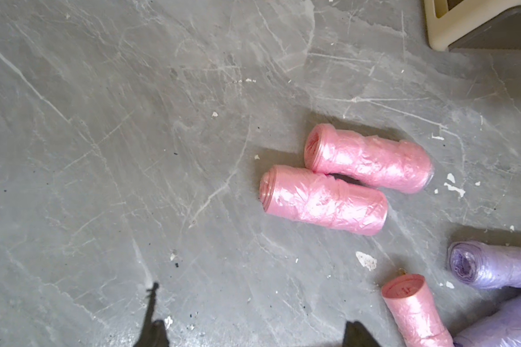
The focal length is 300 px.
What is the length of the pink roll @ x=298, y=194 at its widest or tallest, whichever is longer? Round it. Use a full sentence.
A ruler laid along the pink roll @ x=298, y=194 would read about 4 inches.

Report the depth value at the pink roll @ x=298, y=194. Round it. Use a full sentence.
The pink roll @ x=298, y=194 sits 9 inches from the camera.

